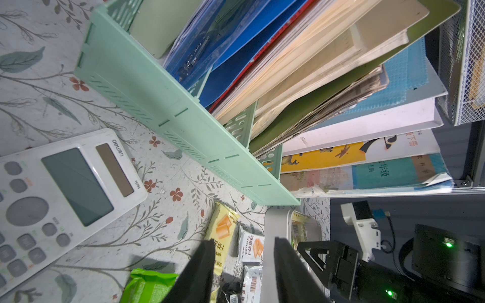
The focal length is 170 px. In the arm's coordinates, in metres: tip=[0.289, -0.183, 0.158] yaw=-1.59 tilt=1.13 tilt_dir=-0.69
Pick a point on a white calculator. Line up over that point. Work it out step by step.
White calculator: at (65, 188)
Spot straight below the gripper: (134, 230)
Gap right in the picture ≈ -0.062 m
Gap up in the picture ≈ 0.034 m
Picture right, in the arm's axes = (cos(yaw), sin(yaw)) = (cos(-1.59), sin(-1.59)) = (-0.019, -1.000)
Picture up, in the arm's axes = (-sin(yaw), cos(yaw)) = (1.000, -0.019)
Move = gap right × picture right + gap up × picture up = -0.062 × (-0.019, -1.000) + 0.034 × (1.000, -0.019) = (0.035, 0.061) m
Target = tip + move = (0.289, -0.183) + (0.035, 0.061) = (0.324, -0.122) m
Length of the move = √(0.035² + 0.061²) = 0.070 m
Lined up to begin with (within 0.02 m)? 0.070 ≥ 0.02, so no
